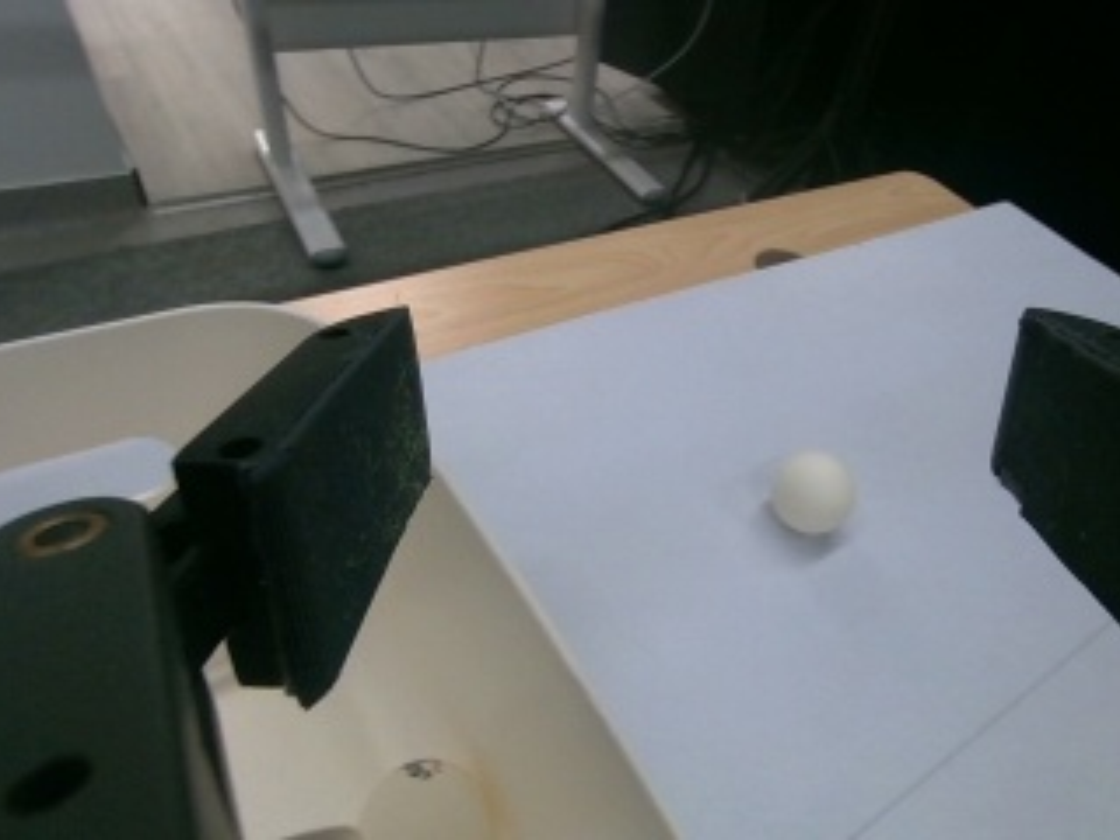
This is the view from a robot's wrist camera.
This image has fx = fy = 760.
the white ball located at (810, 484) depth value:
35.1 cm
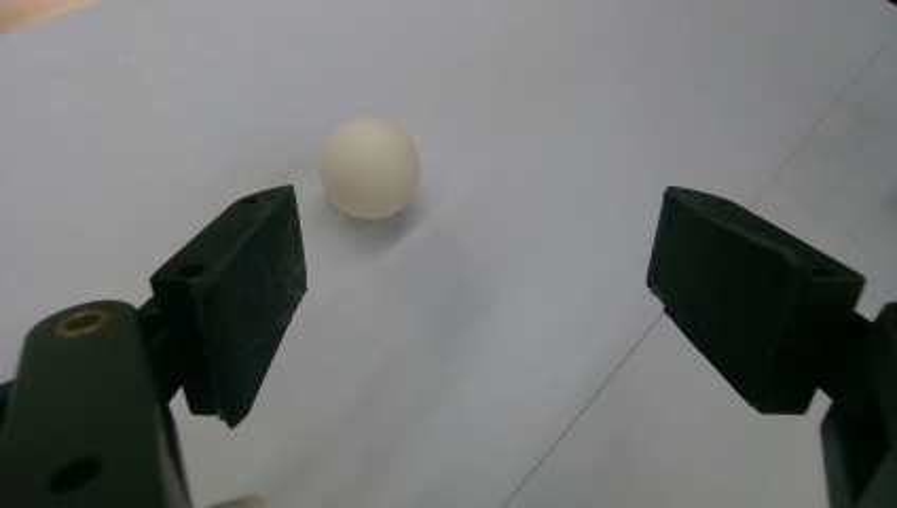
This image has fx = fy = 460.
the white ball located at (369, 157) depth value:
16.8 cm
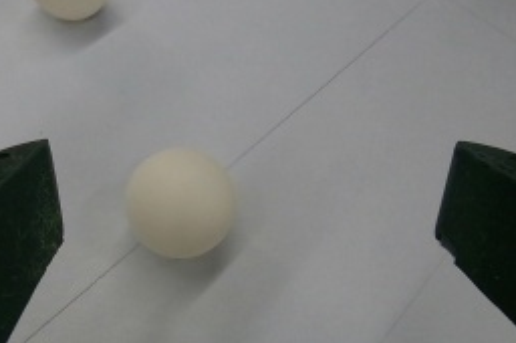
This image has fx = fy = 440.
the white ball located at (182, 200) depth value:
14.4 cm
